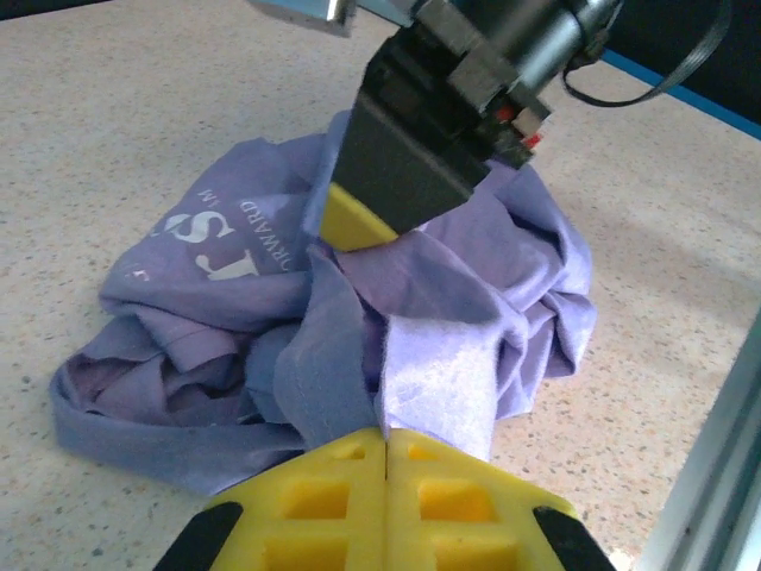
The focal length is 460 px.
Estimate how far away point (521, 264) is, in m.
0.29
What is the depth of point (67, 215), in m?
0.33
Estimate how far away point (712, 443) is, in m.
0.29
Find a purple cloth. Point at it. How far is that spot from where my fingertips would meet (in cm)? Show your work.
Where the fingertips would meet: at (386, 454), depth ≈ 9.3 cm
Purple cloth: at (255, 345), depth ≈ 24.4 cm
Ahead = object depth - fingertip depth = 24.4 - 9.3 = 15.1 cm
Right of the fingertips ≈ -6.7 cm
Down from the fingertips ≈ -0.2 cm
Straight-line distance = √(ahead² + right² + down²) = √(15.1² + (-6.7)² + (-0.2)²) = 16.5 cm
